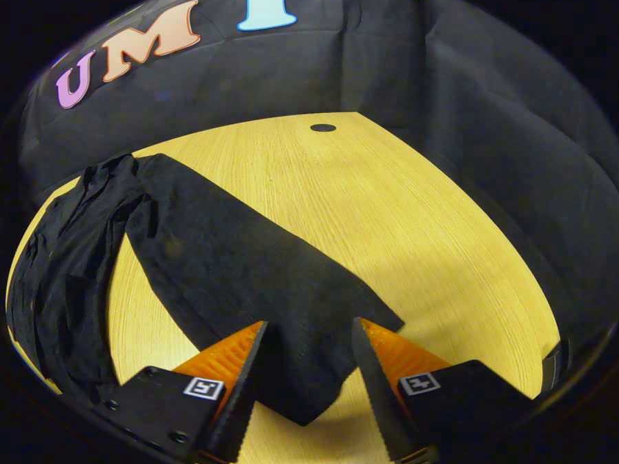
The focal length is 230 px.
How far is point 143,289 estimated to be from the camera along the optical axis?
0.17m

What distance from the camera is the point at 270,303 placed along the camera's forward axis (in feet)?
0.52

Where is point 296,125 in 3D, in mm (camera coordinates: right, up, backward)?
(-27, 274, -459)

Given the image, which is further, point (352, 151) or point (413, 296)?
point (352, 151)

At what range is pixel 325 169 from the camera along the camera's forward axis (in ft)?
0.98

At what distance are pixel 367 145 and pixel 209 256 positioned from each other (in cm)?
32.4

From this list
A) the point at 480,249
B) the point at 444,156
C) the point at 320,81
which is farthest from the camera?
the point at 444,156

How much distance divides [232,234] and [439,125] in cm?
76.3

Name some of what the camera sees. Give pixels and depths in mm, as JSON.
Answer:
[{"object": "sleeve", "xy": [239, 269], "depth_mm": 184}, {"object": "bench", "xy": [390, 208], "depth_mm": 235}]

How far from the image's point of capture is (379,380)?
73 millimetres

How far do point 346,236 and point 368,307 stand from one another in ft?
0.26

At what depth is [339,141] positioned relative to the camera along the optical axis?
1.232 feet

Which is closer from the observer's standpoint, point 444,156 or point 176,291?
point 176,291

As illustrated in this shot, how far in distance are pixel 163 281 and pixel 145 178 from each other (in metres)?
0.27

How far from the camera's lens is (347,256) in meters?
0.19

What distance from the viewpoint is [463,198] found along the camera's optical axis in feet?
0.81

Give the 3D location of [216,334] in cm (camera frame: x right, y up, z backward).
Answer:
(-6.8, -8.3, -13.9)

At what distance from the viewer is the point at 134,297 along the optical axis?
0.528 ft
